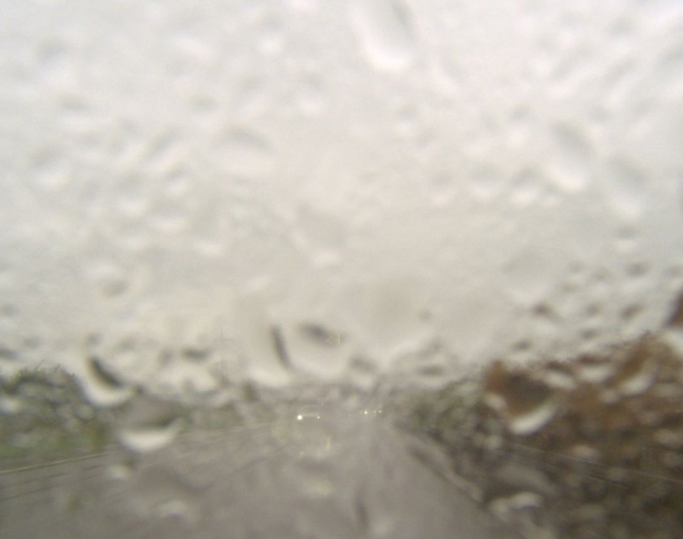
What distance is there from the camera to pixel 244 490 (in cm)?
1130

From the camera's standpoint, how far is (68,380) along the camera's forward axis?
38.4 metres

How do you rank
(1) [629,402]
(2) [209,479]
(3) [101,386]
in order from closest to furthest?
(1) [629,402] < (2) [209,479] < (3) [101,386]

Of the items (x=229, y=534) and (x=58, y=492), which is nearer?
(x=229, y=534)

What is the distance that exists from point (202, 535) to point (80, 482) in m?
7.97

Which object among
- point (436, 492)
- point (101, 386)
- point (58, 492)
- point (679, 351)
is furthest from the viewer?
point (101, 386)

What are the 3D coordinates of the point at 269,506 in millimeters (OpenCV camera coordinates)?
(-1057, 3429, 7911)

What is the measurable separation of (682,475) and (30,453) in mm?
25737

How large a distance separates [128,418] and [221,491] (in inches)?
1438

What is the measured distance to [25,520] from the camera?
8.67 metres

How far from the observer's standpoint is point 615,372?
880 centimetres

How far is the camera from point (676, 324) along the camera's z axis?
21.6 ft

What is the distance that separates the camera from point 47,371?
37.0m

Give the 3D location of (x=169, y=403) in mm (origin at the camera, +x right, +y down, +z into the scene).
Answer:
(-16845, 13124, 55767)

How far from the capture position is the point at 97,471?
16.1 metres

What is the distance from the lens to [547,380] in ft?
38.7

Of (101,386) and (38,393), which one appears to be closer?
(38,393)

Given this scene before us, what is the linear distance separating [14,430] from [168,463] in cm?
1754

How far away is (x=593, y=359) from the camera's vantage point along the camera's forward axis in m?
10.5

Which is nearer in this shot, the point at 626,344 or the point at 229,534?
the point at 229,534

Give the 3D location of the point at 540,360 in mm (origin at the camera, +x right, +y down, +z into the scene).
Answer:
(4756, 2173, 13523)

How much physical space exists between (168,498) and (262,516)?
10.6 ft

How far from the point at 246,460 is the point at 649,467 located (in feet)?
45.0
